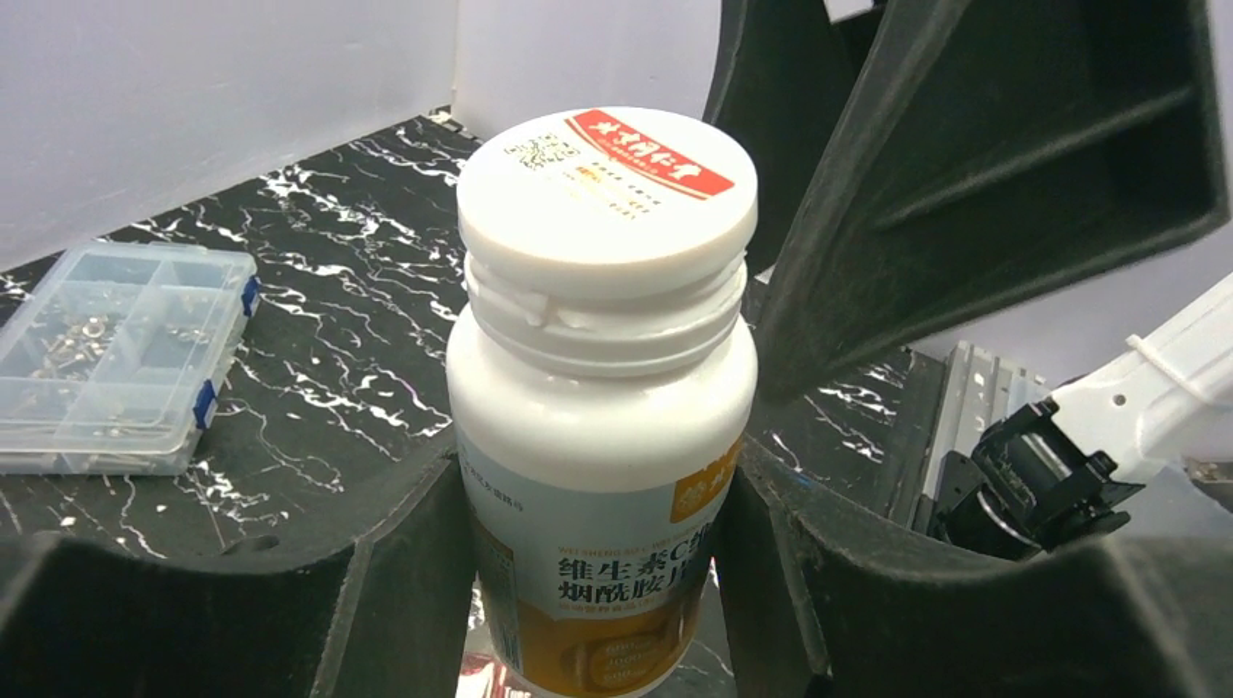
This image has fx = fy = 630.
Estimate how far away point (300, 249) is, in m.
0.61
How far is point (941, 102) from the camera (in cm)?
10.3
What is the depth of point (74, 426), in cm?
39.6
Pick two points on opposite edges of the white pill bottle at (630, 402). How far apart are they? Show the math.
True size ≈ 4.3 cm
Edges: (451, 402), (750, 402)
Apparent size = 750 - 451 = 299 px
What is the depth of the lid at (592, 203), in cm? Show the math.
True size ≈ 3.5 cm
Edges: (459, 210), (754, 196)
Apparent size = sqrt((754 - 459)^2 + (210 - 196)^2) = 295 px
Depth = focal length * true size / apparent size = 630 * 3.5 / 295 = 7.5 cm
